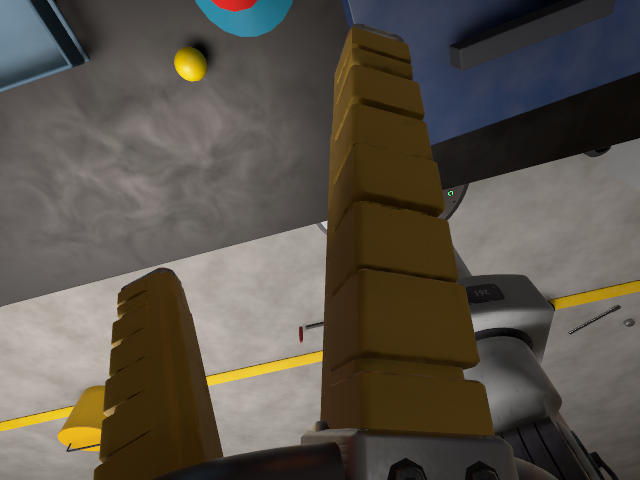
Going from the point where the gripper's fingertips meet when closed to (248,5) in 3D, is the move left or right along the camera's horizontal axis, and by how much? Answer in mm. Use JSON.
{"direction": "left", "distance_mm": 32}

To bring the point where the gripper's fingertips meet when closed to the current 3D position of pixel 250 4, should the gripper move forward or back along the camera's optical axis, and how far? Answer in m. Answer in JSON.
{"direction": "forward", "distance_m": 0.033}

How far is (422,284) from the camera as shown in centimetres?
4.7

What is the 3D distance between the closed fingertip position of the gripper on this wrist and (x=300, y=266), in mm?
1501

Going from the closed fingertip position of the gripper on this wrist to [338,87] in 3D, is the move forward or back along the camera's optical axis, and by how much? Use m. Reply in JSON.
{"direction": "back", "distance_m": 0.055}

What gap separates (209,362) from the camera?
205.2 centimetres

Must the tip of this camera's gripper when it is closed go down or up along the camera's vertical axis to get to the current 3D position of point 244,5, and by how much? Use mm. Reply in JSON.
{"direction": "up", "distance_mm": 123}

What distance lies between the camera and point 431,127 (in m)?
0.34

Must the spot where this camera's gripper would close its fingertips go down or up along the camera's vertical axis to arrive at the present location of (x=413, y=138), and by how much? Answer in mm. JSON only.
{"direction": "up", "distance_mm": 21}

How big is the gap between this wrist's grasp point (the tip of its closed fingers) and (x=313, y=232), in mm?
1376

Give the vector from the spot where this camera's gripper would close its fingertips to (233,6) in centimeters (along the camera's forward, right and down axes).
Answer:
(3.1, -4.0, -12.1)

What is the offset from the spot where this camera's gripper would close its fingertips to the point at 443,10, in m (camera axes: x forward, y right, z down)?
(0.141, 0.110, -0.195)

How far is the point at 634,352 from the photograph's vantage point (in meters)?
2.33

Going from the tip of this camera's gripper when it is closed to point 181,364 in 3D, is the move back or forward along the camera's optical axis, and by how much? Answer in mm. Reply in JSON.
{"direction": "back", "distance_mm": 43}

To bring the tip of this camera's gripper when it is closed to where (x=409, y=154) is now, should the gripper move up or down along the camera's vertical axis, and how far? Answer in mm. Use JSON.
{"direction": "up", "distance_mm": 17}

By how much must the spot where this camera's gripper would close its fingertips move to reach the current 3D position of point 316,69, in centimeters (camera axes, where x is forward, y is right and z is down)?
(22.4, 0.1, -18.8)

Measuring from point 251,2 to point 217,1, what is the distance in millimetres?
17

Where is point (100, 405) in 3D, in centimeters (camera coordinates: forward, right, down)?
(202.3, -133.9, 100.9)
